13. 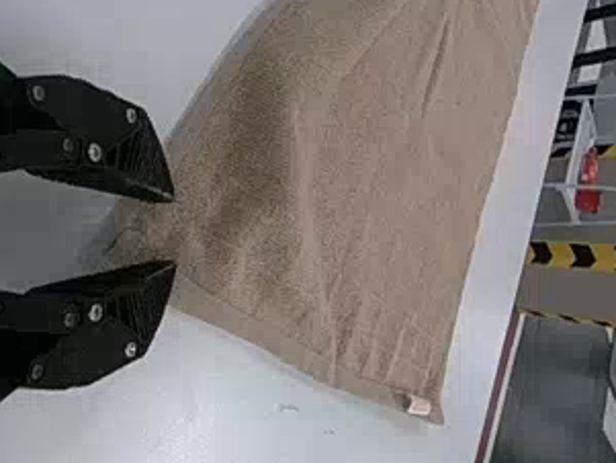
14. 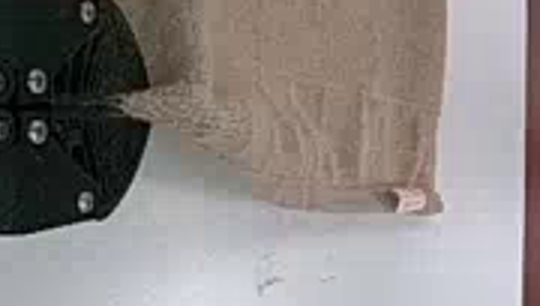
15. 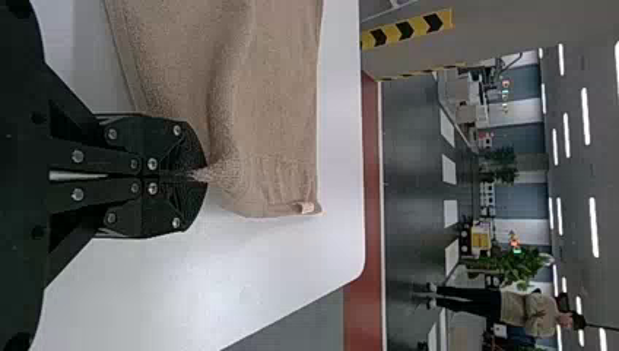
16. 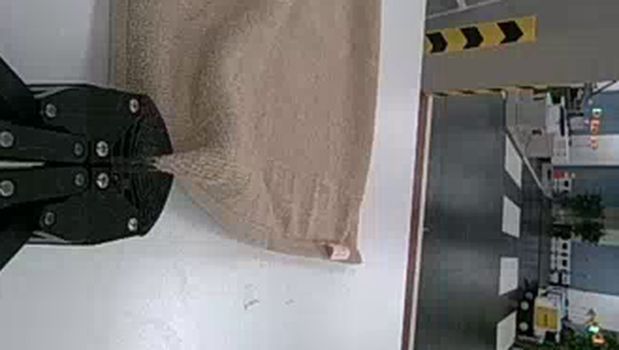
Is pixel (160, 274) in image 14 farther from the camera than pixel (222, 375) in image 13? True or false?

True

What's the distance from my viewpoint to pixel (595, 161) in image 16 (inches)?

501.5 inches

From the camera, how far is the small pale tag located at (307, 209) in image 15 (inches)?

16.2 inches

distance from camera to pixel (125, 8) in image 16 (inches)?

9.0 inches

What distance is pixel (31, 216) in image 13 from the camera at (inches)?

7.2 inches

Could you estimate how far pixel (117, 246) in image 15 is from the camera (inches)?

9.0 inches

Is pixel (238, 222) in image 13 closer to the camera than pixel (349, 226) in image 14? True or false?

True

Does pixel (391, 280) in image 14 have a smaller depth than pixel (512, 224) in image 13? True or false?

True

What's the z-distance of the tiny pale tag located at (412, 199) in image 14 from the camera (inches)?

16.1 inches

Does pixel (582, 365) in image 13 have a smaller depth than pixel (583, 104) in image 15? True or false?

True

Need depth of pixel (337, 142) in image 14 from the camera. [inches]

14.3 inches

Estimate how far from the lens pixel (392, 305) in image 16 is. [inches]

20.8 inches

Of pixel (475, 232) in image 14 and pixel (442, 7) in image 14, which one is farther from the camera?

Pixel (475, 232) in image 14

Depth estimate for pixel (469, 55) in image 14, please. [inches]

18.9 inches

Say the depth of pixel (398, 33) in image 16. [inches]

21.0 inches

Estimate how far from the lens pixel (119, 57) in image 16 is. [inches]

9.1 inches

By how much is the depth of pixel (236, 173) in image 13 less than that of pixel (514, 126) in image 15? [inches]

506.2 inches

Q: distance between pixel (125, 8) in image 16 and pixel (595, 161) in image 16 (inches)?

609.7 inches

